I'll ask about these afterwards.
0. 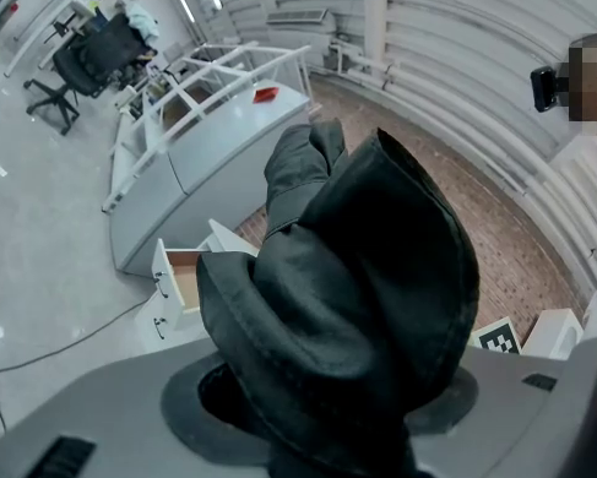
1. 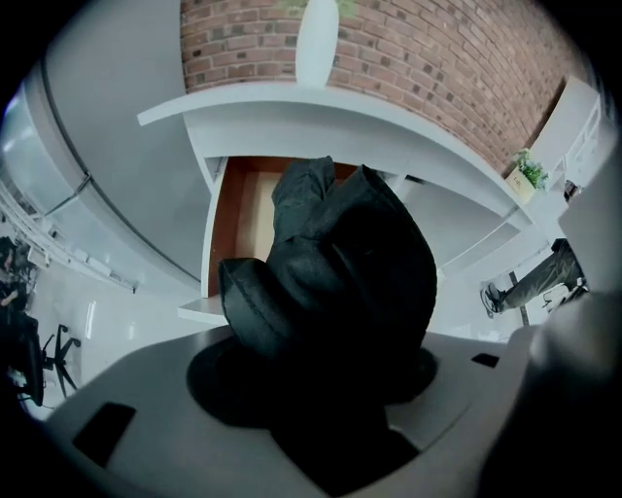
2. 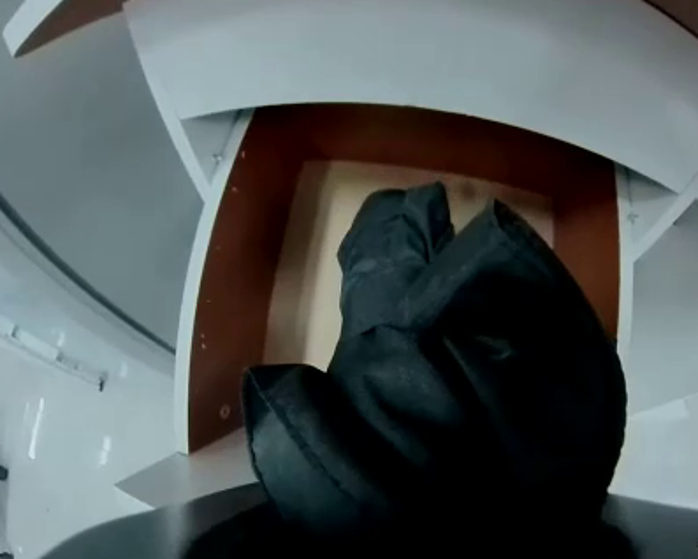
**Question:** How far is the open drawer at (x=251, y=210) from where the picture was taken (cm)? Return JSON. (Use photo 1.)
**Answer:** {"result_cm": 30.7}

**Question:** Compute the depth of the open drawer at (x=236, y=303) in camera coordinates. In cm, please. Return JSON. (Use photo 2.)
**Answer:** {"result_cm": 21.0}

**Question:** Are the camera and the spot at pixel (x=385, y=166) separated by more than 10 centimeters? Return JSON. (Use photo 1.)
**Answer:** {"result": true}

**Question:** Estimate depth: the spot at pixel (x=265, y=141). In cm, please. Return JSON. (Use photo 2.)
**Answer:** {"result_cm": 22.1}

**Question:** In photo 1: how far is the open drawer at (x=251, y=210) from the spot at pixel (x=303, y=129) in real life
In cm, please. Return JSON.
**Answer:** {"result_cm": 21.1}

